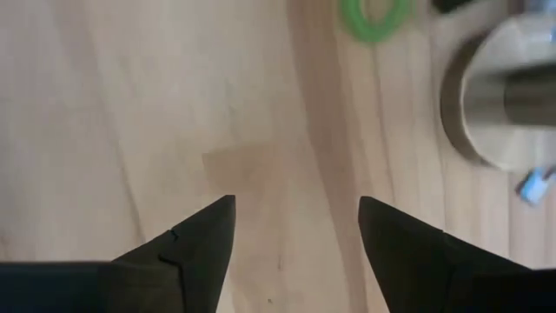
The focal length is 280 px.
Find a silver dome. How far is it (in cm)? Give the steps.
Position in the image: (499, 96)
Edges: (497, 26), (497, 167)
Size in pixels = 167 - 26 = 141 px
Physical size ≈ 8.5 cm
Depth = focal length * physical size / size in pixels = 280 * 8.5 / 141 = 16.9 cm
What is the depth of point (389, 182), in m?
0.188
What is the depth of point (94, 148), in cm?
16.1
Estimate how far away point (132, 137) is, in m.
0.163
